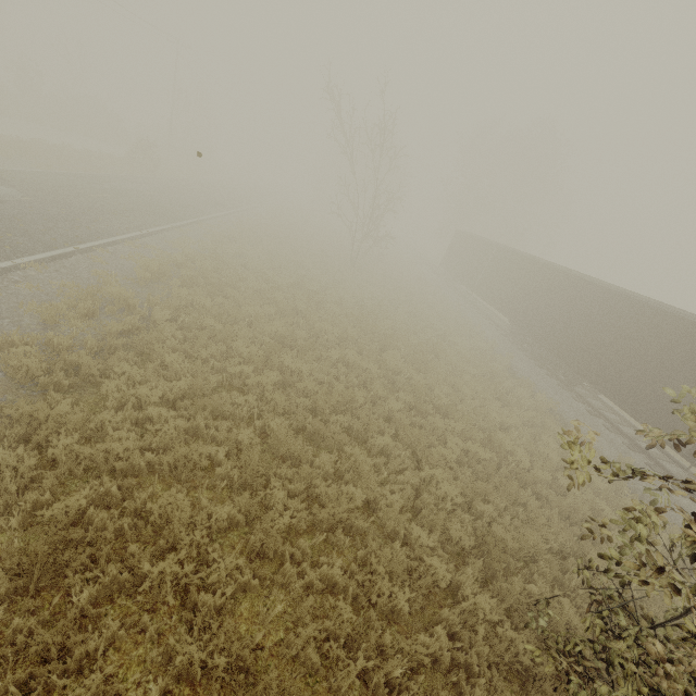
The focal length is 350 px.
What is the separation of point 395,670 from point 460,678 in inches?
40.8

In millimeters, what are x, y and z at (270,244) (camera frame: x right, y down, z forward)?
(-4828, -6449, 21609)

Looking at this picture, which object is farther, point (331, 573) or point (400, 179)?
point (400, 179)

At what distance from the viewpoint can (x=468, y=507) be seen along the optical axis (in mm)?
7625

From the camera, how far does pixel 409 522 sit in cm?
687

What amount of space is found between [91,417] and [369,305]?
14.2 m

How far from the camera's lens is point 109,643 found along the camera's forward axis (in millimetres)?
3820

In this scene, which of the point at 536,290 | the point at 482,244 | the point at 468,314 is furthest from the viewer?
the point at 482,244

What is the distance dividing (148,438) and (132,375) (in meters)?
1.73

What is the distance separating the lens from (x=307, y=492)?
21.4 ft

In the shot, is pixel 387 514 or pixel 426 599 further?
pixel 387 514

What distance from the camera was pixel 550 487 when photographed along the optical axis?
9648 millimetres

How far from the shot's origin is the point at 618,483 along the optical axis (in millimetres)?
10508

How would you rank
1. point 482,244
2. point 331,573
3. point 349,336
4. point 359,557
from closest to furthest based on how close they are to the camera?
1. point 331,573
2. point 359,557
3. point 349,336
4. point 482,244

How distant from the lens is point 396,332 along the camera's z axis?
1609 centimetres

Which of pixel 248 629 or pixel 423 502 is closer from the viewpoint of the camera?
pixel 248 629

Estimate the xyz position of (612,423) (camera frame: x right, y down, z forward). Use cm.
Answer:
(1067, 305, 1402)

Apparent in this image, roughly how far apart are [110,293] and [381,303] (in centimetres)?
1246

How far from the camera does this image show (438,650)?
189 inches

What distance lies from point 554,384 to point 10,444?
61.6ft

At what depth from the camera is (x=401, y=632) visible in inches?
198

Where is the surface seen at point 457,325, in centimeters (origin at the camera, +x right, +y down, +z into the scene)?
(676, -138, 2152)

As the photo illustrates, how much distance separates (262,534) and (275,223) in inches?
1180
